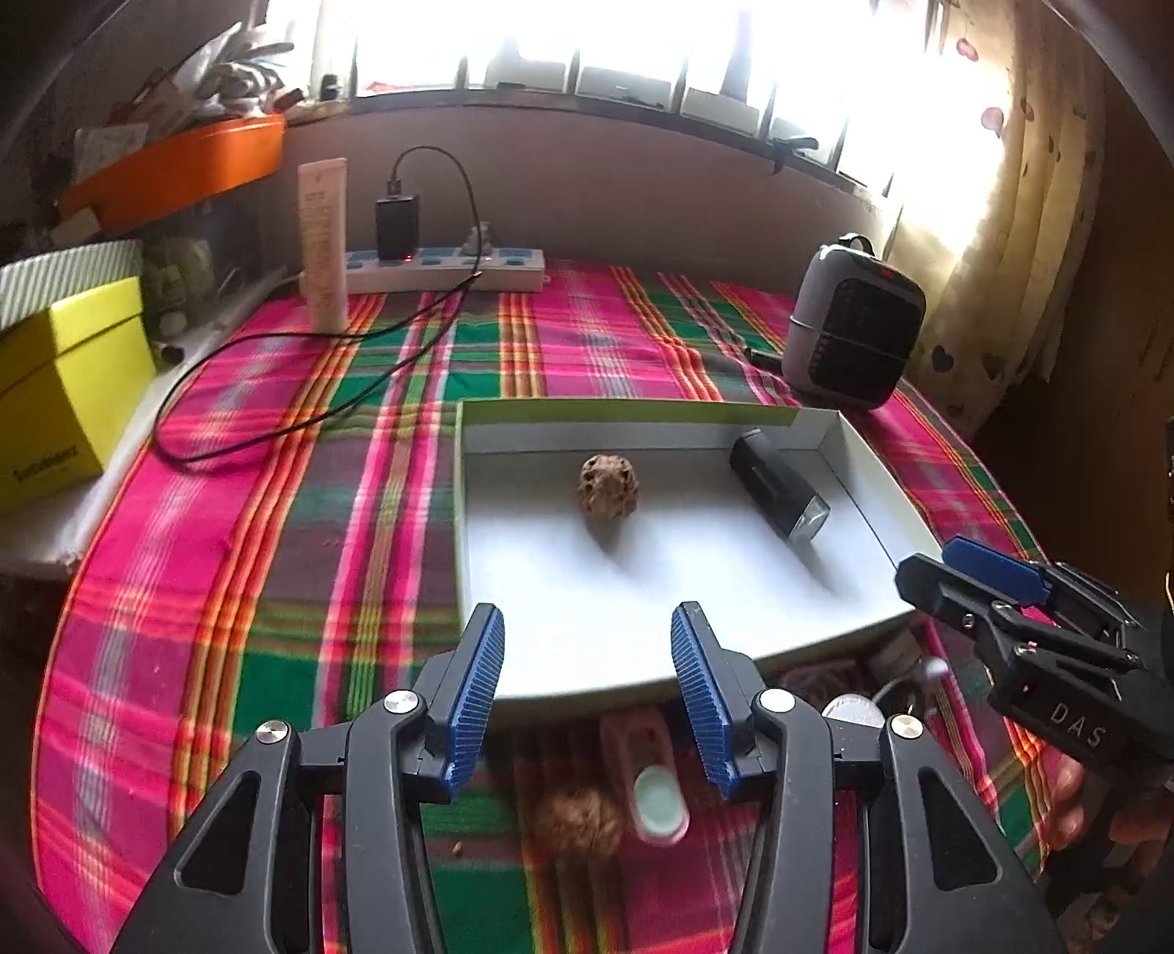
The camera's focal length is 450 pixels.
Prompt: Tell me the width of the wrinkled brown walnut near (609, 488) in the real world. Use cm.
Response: 2.8 centimetres

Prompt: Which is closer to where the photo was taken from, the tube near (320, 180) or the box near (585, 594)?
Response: Looks like the box.

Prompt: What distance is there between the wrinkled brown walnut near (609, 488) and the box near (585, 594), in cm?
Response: It's about 4.9 centimetres.

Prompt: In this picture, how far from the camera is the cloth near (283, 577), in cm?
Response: 16.7 centimetres or so.

